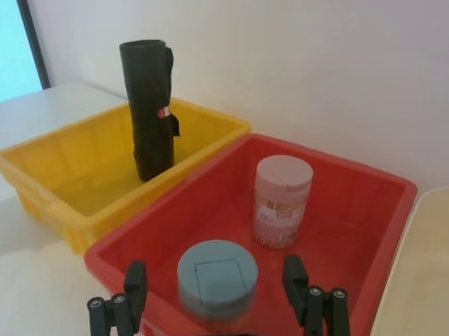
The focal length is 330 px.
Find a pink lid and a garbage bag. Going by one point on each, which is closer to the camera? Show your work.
Pink lid: at (284, 172), depth ≈ 28.5 cm
Garbage bag: at (148, 98), depth ≈ 34.0 cm
Depths: 28.5 < 34.0
Closer: pink lid
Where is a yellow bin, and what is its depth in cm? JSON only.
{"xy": [45, 165], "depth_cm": 37.8}
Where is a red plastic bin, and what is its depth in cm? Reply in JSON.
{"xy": [367, 215], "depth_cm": 32.6}
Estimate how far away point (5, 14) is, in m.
0.76
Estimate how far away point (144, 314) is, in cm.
19.3
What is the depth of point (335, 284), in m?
0.29
